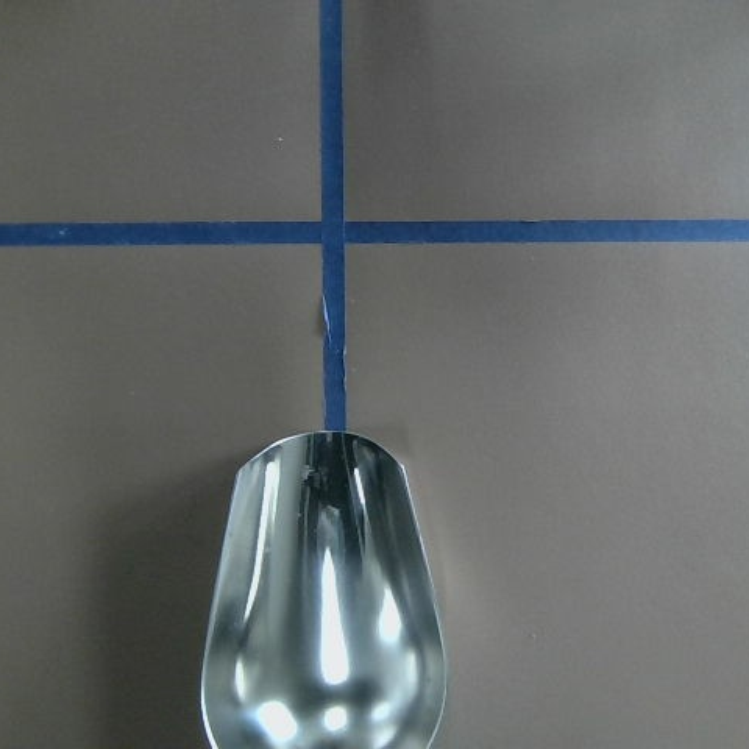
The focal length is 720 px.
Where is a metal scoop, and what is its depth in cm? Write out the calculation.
Location: (325, 654)
Opposite edges: (216, 590), (433, 590)
Size in pixels = 433 - 216 = 217 px
Actual size: about 9.0 cm
Distance from the camera = focal length * actual size / size in pixels = 720 * 9.0 / 217 = 29.9 cm
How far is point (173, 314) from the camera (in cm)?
32.2
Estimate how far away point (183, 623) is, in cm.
32.5
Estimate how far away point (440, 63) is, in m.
0.325
